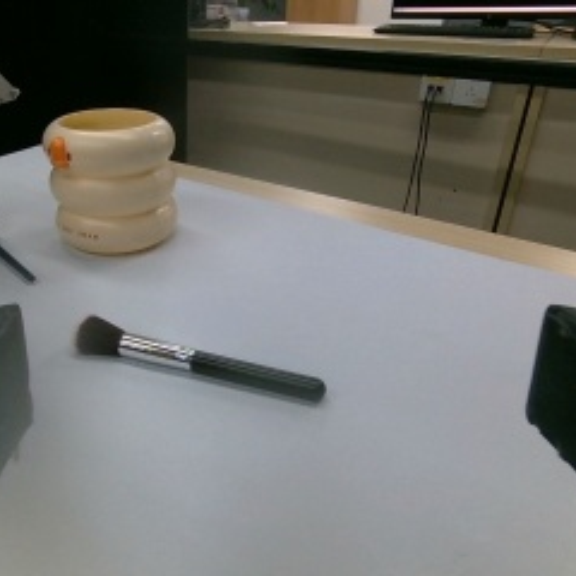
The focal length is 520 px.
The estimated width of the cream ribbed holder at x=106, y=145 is 9.4 cm.
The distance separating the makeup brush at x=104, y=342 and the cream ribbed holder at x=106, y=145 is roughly 15.1 cm.
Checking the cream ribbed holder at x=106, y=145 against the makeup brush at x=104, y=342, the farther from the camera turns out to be the cream ribbed holder.
